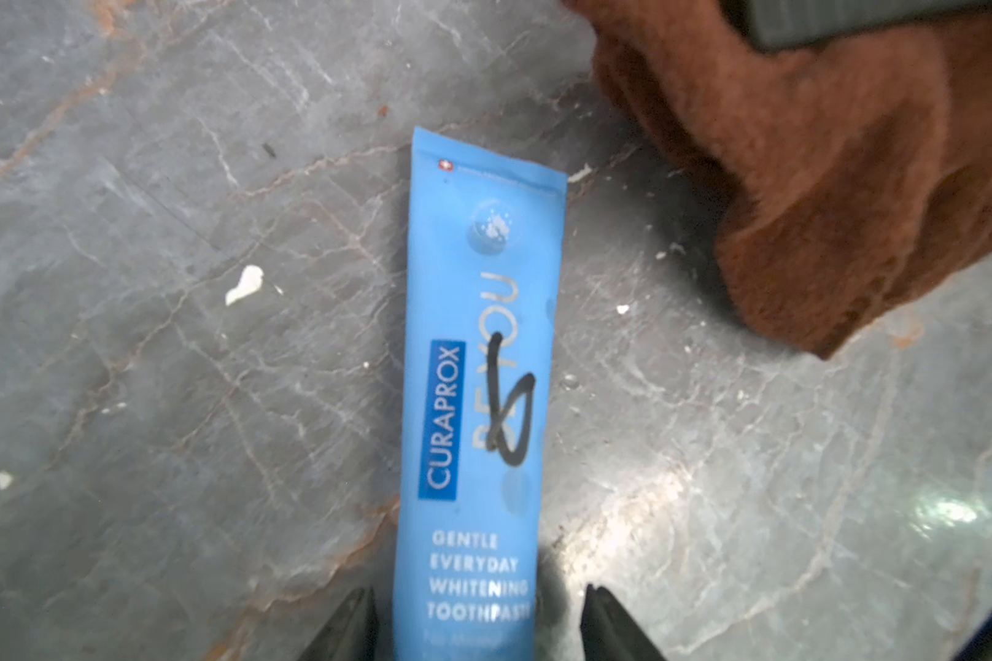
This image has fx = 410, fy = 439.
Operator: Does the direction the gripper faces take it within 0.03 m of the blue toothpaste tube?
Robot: No.
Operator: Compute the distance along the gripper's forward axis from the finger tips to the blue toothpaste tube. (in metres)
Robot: 0.013 m.
